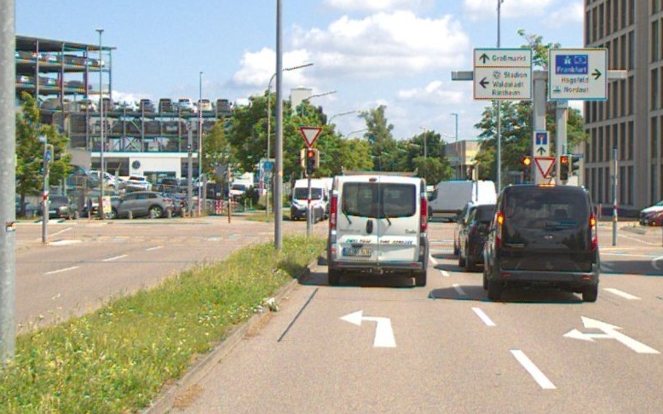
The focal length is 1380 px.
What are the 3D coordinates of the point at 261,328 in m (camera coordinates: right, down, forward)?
(-0.83, 1.37, 16.41)

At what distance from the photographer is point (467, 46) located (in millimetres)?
48353

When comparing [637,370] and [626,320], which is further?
[626,320]

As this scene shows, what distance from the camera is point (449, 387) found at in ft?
37.5

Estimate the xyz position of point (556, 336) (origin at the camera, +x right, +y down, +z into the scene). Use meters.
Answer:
(2.66, 1.47, 16.19)

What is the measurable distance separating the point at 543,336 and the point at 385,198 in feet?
29.6

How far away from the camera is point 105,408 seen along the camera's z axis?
28.0 feet

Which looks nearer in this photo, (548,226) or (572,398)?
(572,398)

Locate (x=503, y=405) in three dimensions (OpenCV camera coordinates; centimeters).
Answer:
(132, 145, 1051)

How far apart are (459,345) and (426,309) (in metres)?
5.21

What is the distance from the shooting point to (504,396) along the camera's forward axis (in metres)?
11.0

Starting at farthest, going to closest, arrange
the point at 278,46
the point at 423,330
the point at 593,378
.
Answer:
the point at 278,46 > the point at 423,330 > the point at 593,378

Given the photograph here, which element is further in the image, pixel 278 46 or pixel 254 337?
pixel 278 46

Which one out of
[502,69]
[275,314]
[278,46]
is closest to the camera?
[275,314]

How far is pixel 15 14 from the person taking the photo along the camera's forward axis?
924 cm

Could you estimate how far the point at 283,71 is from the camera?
33.3 meters

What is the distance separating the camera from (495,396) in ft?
36.2

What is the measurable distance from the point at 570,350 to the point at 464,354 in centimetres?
142

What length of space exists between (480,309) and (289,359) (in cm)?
745

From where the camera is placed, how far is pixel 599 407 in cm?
1036

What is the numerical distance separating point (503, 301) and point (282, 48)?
41.7 ft

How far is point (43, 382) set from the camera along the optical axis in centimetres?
856

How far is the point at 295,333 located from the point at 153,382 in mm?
6365
